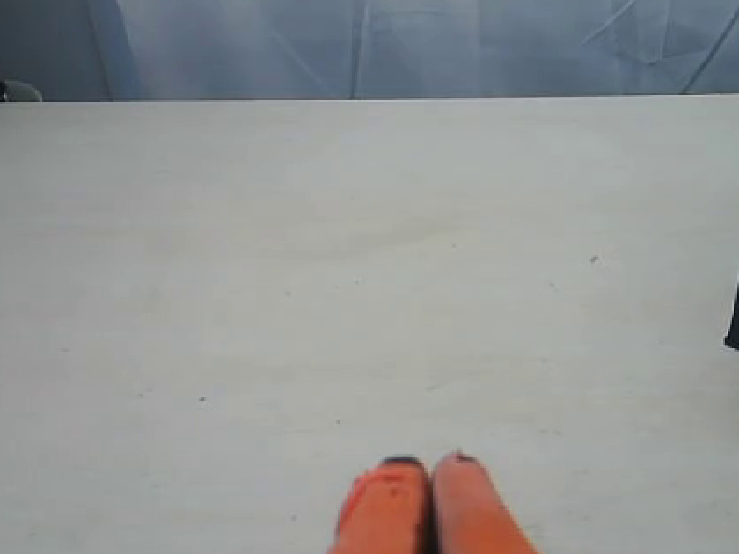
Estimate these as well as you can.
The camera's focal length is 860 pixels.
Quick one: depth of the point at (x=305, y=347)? 43.7 cm
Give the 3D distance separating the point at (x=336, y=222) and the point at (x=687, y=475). 27.2 cm
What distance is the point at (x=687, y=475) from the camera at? 34.6 cm
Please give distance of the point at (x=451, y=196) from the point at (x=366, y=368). 18.2 cm
